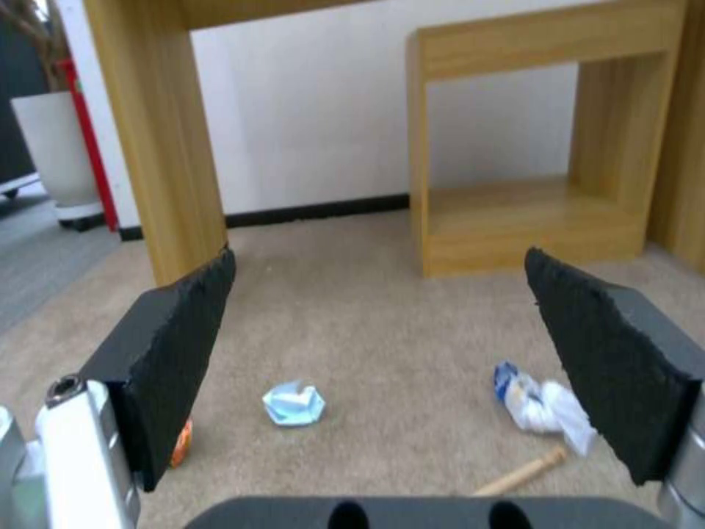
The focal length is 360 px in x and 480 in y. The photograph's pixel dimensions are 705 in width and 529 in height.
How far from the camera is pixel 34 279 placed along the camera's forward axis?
4.551ft

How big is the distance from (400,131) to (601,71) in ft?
2.209

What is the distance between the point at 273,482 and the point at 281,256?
75.4 centimetres

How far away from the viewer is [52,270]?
4.711ft

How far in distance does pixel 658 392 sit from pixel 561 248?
3.445ft

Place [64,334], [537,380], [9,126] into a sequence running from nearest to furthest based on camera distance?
[537,380] → [64,334] → [9,126]

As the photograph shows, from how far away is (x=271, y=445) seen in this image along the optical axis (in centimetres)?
64.5

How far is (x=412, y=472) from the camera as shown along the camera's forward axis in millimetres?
575

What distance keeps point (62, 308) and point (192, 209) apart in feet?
1.764

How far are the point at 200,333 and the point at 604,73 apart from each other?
51.83 inches

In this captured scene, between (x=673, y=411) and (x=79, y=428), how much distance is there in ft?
0.376

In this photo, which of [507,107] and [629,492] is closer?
[629,492]

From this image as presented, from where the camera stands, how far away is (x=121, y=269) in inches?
53.67

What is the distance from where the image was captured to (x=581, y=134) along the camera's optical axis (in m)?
1.186

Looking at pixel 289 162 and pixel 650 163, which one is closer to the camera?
pixel 650 163

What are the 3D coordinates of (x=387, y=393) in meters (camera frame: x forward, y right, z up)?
(0.713, 0.065, -0.193)

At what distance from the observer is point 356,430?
0.652 m

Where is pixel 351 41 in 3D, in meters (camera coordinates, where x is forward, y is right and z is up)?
(1.357, -0.013, 0.639)

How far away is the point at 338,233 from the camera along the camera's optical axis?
1388 millimetres

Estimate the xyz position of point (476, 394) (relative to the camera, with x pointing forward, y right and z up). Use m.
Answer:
(0.682, 0.234, -0.187)

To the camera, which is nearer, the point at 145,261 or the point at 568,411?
the point at 568,411

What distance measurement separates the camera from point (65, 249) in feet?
5.348

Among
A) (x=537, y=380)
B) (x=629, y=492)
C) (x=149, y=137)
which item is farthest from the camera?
(x=149, y=137)
